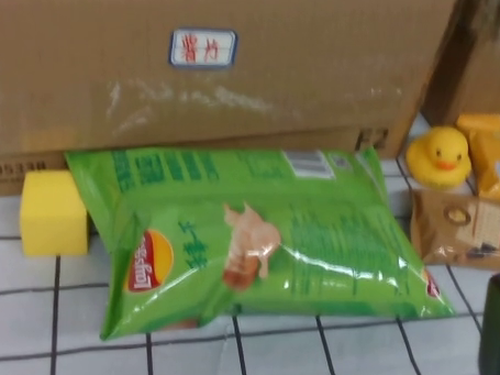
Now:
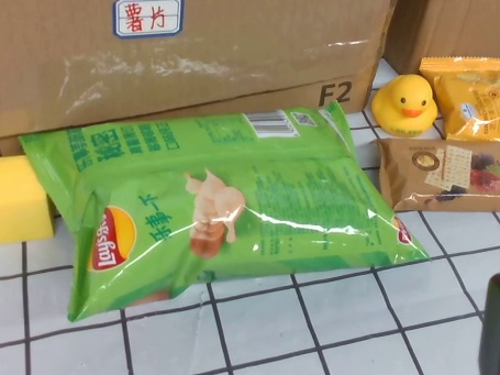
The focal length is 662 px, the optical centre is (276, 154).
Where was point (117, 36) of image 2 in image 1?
[170, 65]
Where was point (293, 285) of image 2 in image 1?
[318, 327]
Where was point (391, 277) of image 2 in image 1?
[416, 330]
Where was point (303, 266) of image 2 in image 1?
[330, 309]
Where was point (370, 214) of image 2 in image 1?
[401, 264]
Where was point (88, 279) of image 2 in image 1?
[122, 300]
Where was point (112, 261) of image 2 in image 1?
[147, 284]
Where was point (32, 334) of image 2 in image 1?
[58, 349]
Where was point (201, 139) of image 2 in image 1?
[241, 172]
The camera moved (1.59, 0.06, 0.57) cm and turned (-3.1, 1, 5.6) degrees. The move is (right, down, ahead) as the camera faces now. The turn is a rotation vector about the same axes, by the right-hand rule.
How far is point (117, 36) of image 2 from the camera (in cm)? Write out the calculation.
Same point in image 1: (170, 65)
Lens distortion: small
Corrected for the turn = (170, 65) rotated by (3.1, -1, -5.6) degrees = (147, 39)
Disparity in x = 147 - 117 = 30 px
Pixels from centre = 147 - 276 = -129 px
Depth = (focal length * move right - pixels from centre * move ahead) / disparity = (662 * 1.59 - (-129) * 0.57) / 30 = (1052.58 - (-73.53)) / 30 = 1126.11 / 30 = 37.5 cm
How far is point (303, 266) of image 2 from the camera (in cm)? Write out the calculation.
Same point in image 1: (330, 309)
Lens distortion: small
Corrected for the turn = (330, 309) rotated by (3.1, -1, -5.6) degrees = (331, 266)
Disparity in x = 331 - 303 = 28 px
Pixels from centre = 331 - 276 = 55 px
Depth = (focal length * move right - pixels from centre * move ahead) / disparity = (662 * 1.59 - 55 * 0.57) / 28 = (1052.58 - 31.35) / 28 = 1021.23 / 28 = 36.5 cm
